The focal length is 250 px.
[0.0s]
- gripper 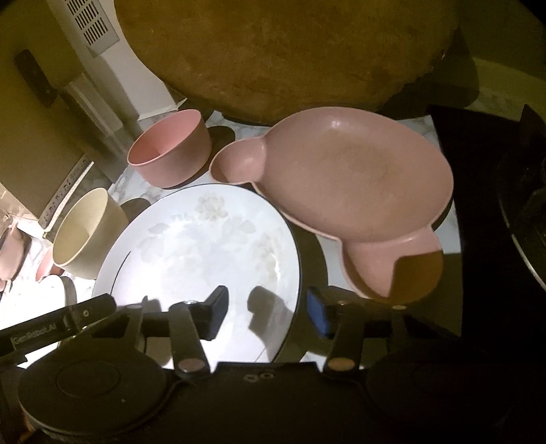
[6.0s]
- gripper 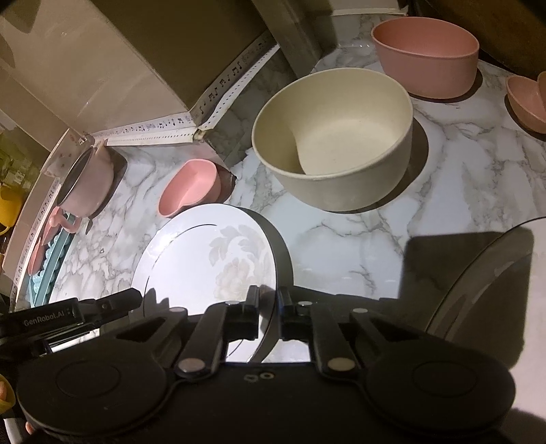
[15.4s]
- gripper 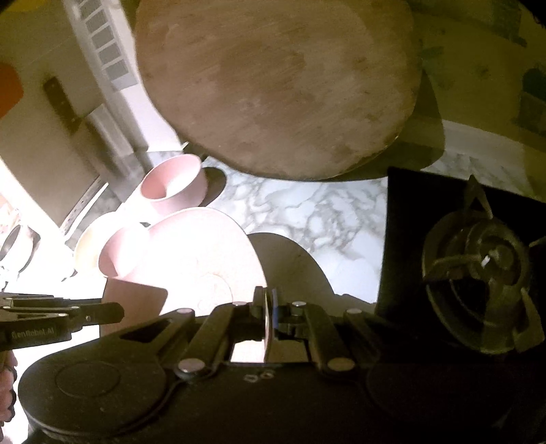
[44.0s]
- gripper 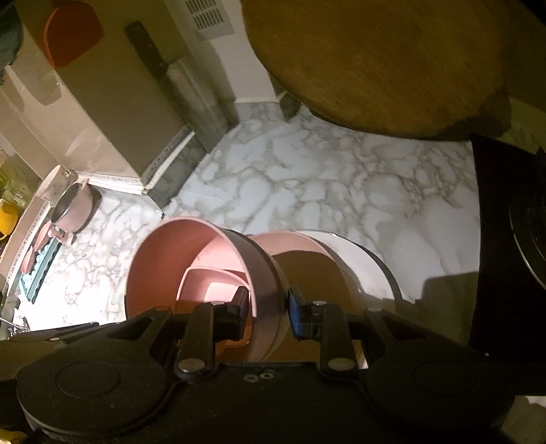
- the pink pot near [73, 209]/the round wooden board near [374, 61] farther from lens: the pink pot
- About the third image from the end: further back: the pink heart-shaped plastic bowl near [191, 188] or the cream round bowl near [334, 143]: the pink heart-shaped plastic bowl
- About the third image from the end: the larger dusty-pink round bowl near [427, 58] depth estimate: 14 centimeters
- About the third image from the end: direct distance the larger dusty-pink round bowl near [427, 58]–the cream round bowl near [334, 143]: 12 centimeters
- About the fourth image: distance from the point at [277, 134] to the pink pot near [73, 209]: 49 centimeters
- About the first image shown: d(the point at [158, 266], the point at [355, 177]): 22 centimeters
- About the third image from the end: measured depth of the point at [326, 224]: 18 centimeters
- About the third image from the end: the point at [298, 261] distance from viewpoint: 18 centimeters
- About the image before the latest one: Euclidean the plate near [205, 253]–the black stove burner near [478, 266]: 28 centimeters
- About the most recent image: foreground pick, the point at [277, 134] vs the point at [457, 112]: the point at [457, 112]
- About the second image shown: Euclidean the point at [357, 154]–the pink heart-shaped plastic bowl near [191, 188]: 18 centimeters
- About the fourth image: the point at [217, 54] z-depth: 38 centimeters
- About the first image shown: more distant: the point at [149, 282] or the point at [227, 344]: the point at [149, 282]
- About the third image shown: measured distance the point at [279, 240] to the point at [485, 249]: 27 centimeters
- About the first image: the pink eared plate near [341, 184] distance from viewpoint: 24 centimeters
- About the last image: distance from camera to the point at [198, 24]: 33 centimeters
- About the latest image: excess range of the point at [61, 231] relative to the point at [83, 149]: 10 centimeters
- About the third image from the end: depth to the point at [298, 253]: 18 centimeters
